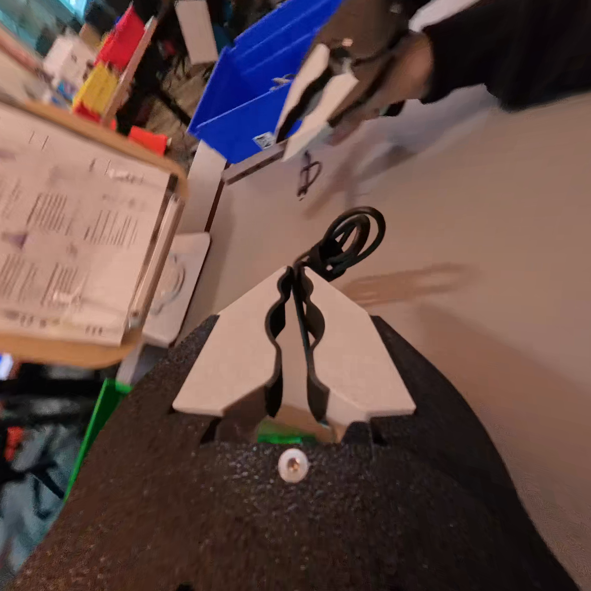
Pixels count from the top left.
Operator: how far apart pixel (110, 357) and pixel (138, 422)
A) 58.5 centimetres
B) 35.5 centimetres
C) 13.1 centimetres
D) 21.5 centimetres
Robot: B
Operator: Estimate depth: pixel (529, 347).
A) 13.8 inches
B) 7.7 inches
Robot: B
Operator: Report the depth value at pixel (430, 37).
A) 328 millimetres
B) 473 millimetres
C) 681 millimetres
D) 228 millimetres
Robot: D
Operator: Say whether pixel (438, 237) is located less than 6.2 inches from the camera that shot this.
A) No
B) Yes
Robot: A
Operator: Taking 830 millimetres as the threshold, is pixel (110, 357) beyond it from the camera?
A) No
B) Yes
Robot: A
